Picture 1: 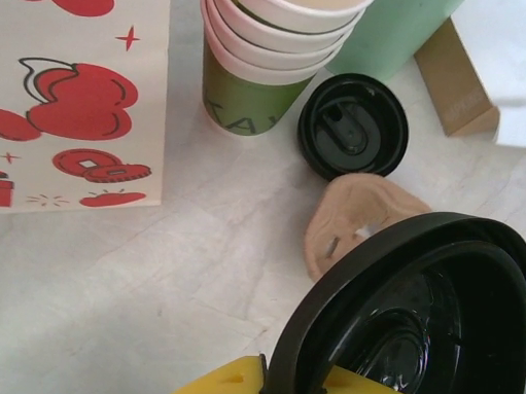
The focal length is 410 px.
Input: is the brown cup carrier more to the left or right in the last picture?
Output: right
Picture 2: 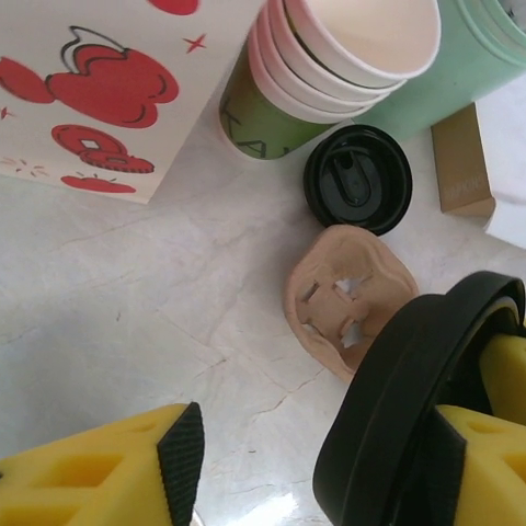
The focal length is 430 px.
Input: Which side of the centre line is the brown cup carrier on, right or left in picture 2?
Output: right
